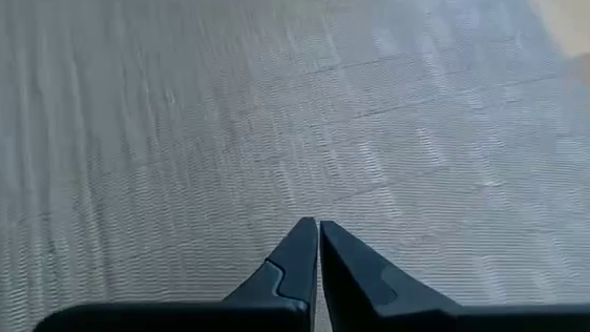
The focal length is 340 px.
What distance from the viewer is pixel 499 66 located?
16.5 cm

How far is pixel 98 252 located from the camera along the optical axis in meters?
0.106

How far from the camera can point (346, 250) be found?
0.080 m

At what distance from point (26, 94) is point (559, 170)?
0.709ft

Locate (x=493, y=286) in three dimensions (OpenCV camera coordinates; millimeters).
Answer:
(74, 45, 126)

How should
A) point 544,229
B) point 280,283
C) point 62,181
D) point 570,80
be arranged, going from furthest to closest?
point 570,80 > point 544,229 > point 62,181 > point 280,283

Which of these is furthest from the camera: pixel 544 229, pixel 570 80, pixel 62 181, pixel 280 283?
pixel 570 80

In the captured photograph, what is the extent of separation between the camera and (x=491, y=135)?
0.491 ft

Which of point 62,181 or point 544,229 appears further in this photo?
point 544,229

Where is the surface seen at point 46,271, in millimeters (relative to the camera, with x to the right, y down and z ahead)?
(-77, 33, 102)

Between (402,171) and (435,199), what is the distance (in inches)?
0.64

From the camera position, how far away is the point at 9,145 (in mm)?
113

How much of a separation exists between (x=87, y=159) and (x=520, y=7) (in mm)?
218

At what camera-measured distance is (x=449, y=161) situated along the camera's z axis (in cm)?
14.1

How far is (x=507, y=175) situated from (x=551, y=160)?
26 mm

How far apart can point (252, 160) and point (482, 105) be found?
10.7 cm

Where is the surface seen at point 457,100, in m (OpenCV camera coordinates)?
(0.072, -0.029, 0.153)

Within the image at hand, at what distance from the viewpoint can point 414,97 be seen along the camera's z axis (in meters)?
0.150

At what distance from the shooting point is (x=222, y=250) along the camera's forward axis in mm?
113

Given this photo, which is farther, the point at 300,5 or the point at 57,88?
the point at 300,5

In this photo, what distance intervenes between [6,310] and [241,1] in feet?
0.466

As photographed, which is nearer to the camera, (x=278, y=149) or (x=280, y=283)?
(x=280, y=283)

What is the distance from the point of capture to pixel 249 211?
0.119m
